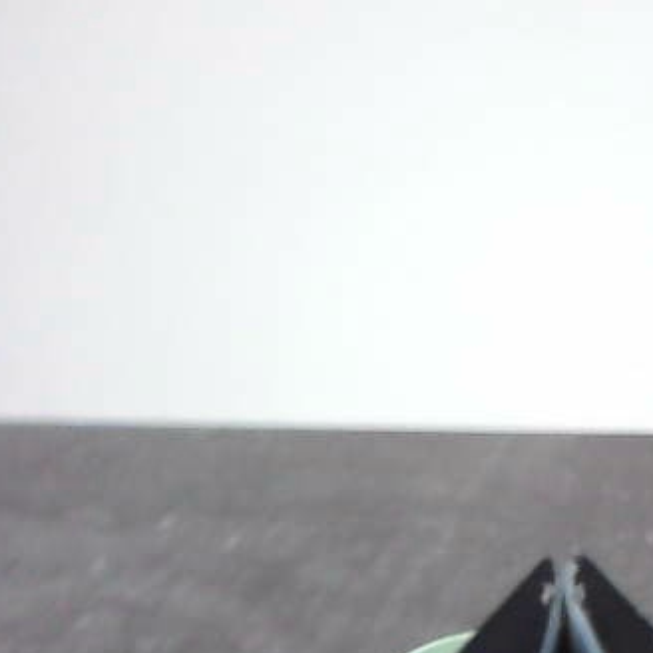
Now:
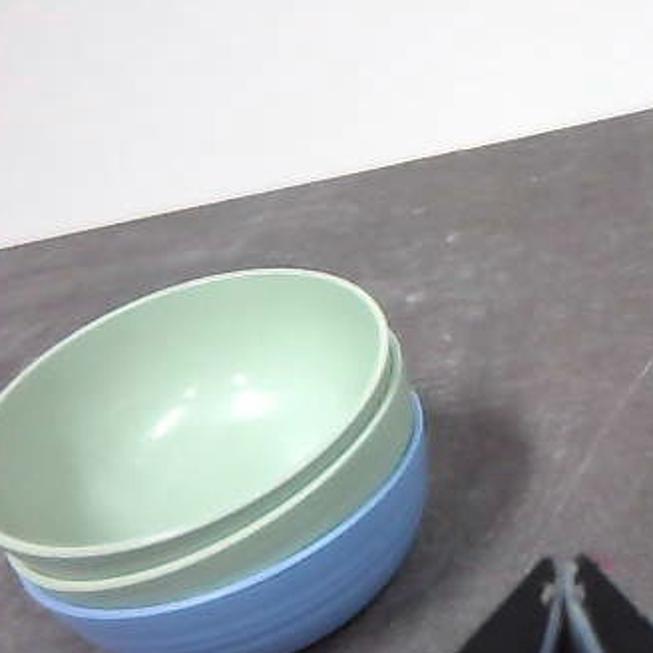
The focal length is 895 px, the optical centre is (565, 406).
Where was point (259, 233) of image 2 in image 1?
[490, 478]
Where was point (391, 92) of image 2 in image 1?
[621, 380]
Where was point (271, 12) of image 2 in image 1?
[544, 306]
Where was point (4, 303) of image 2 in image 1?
[283, 490]
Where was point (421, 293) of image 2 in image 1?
hidden
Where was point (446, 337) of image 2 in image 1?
hidden
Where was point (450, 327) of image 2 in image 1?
hidden
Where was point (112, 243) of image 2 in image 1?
[370, 450]
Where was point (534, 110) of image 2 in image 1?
out of view
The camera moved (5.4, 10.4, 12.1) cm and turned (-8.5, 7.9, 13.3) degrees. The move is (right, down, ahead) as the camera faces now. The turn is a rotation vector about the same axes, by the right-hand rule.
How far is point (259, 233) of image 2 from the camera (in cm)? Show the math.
Match in image 1: (490, 478)
Lens distortion: small
Without the rotation = (490, 478) rotated by (8.5, -7.9, -13.3) degrees = (368, 376)
Shift in y = 376 - 233 = 143 px
Pixels from centre = 376 - 406 = -30 px
Depth = (focal length × move down - pixels from centre × move ahead) / shift = (895 × 10.4 - (-30) × 12.1) / 143 = (9308 - (-363)) / 143 = 9671 / 143 = 67.6 cm
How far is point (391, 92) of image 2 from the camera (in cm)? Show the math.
Match in image 1: (621, 380)
Lens distortion: small
Without the rotation = (621, 380) rotated by (8.5, -7.9, -13.3) degrees = (475, 248)
Shift in y = 248 - 92 = 156 px
Pixels from centre = 248 - 406 = -158 px
Depth = (focal length × move down - pixels from centre × move ahead) / shift = (895 × 10.4 - (-158) × 12.1) / 156 = (9308 - (-1911.8)) / 156 = 11219.8 / 156 = 71.9 cm
